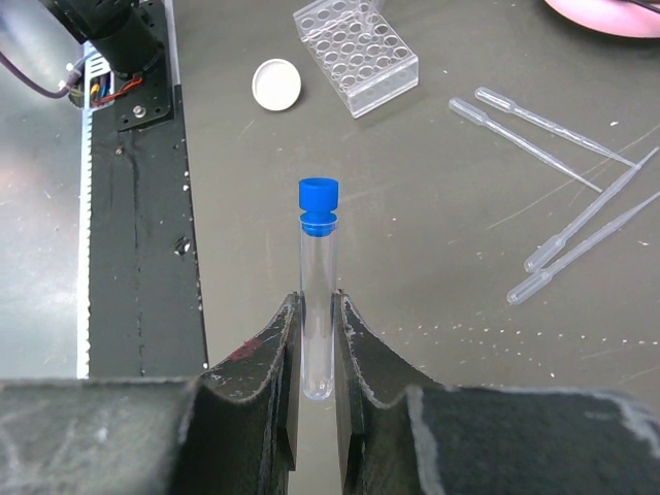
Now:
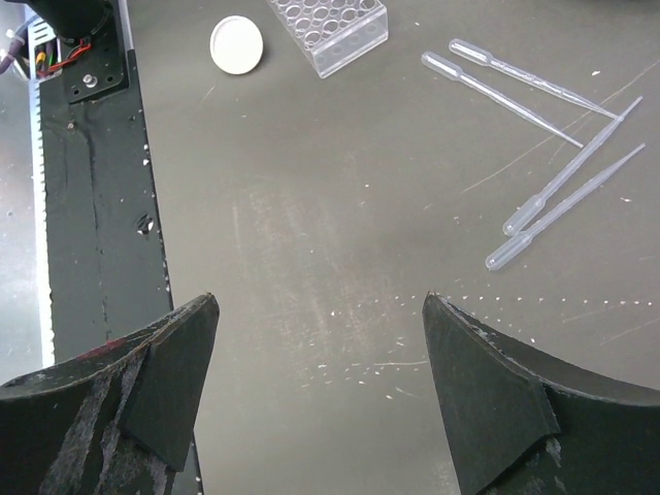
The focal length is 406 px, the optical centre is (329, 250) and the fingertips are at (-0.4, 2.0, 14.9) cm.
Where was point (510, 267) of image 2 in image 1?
[530, 302]
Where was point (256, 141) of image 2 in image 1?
[290, 173]
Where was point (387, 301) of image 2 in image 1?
[410, 330]
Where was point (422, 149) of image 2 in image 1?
[447, 187]
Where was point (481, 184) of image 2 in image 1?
[503, 222]
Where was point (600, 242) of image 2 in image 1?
[619, 283]
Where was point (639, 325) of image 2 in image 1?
[658, 365]
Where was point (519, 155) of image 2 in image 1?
[540, 196]
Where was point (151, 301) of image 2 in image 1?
[183, 319]
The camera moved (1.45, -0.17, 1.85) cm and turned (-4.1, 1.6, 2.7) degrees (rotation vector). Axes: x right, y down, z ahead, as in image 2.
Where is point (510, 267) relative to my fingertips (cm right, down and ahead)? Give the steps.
Same point in image 1: (530, 302)
Lens distortion: small
Corrected for the turn = (530, 302) rotated by (4.1, -1.6, -2.7) degrees = (516, 263)
Shift in x = 516 - 510 = 6 px, too small to triangulate
Estimated depth ~ 30.7 cm
Right of the camera = (x - centre x) * depth / focal length = (510 - 329) * 30.7 / 406 = 13.7 cm
Down from the camera = (y - centre y) * depth / focal length = (267 - 250) * 30.7 / 406 = 1.3 cm
Offset = (right, down, depth) - fingertips = (13.7, 1.3, 30.7) - (-0.4, 2.0, 14.9) = (14.1, -0.7, 15.8) cm
Would the fingertips close on that exact spot? no
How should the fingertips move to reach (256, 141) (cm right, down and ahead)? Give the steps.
Same point in image 1: (290, 173)
Lens distortion: small, but there's too little parallax to triangulate reliably
Estimated depth ~ 37.8 cm
Right of the camera = (x - centre x) * depth / focal length = (256 - 329) * 37.8 / 406 = -6.8 cm
Down from the camera = (y - centre y) * depth / focal length = (141 - 250) * 37.8 / 406 = -10.1 cm
Offset = (right, down, depth) - fingertips = (-6.8, -10.1, 37.8) - (-0.4, 2.0, 14.9) = (-6.4, -12.1, 22.9) cm
Would the fingertips close on that exact spot? no
